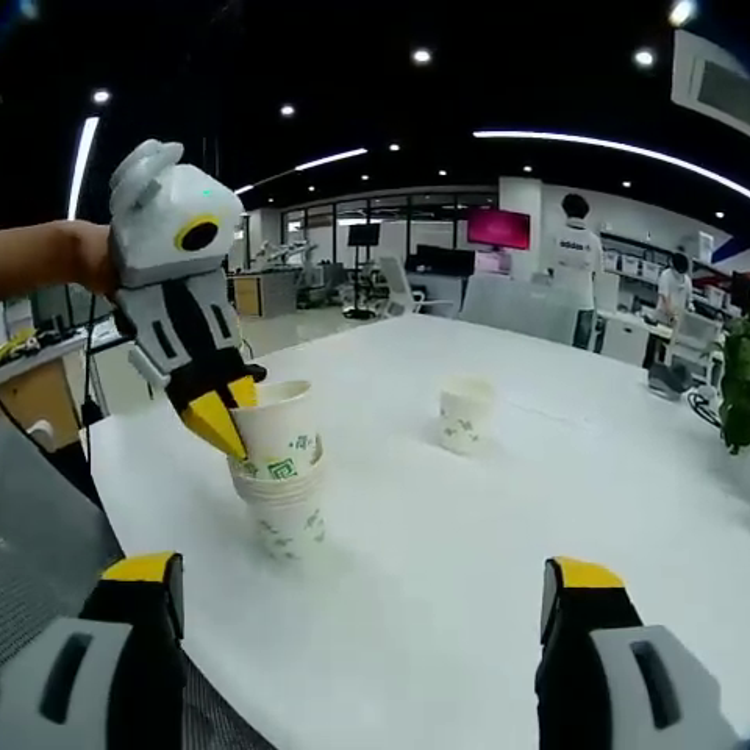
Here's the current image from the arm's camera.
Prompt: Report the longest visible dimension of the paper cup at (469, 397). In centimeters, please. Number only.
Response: 10.0

